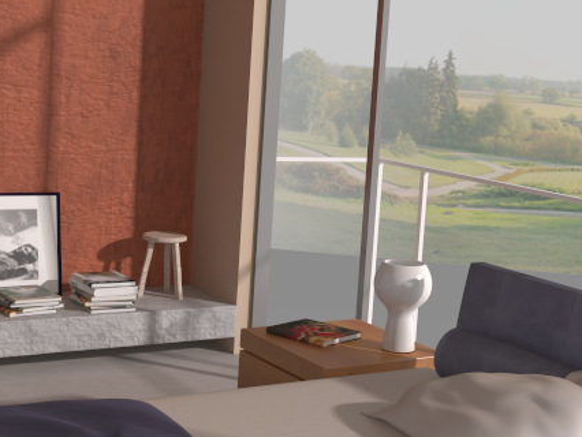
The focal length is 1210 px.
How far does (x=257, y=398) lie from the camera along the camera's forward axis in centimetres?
392

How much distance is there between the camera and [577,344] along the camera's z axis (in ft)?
12.8

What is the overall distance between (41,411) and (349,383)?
107 centimetres

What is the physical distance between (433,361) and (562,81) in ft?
63.2

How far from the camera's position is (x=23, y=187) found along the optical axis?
6.54 meters

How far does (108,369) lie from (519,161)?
57.9ft

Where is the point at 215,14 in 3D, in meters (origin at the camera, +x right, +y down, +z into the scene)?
(-0.42, -1.14, 6.79)

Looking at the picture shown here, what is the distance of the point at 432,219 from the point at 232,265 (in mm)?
17002

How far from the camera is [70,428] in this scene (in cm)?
342

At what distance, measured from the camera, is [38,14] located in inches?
253

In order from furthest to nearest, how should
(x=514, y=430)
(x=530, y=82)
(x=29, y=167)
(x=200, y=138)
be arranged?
(x=530, y=82), (x=200, y=138), (x=29, y=167), (x=514, y=430)

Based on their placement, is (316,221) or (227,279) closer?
(227,279)

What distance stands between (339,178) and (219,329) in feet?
56.0

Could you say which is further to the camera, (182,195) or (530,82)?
(530,82)

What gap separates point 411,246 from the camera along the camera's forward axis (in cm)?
2353

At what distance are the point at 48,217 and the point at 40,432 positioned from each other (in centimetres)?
330

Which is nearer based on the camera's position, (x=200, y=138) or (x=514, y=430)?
(x=514, y=430)

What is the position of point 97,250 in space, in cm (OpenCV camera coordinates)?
(-106, 18, 681)

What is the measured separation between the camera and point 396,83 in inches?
912

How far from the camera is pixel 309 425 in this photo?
12.0 feet

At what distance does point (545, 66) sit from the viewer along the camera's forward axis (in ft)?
74.3

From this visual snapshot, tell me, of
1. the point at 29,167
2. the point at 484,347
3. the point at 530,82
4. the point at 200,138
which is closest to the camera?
the point at 484,347

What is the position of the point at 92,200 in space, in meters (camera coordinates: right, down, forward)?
(-1.08, -0.10, 6.75)
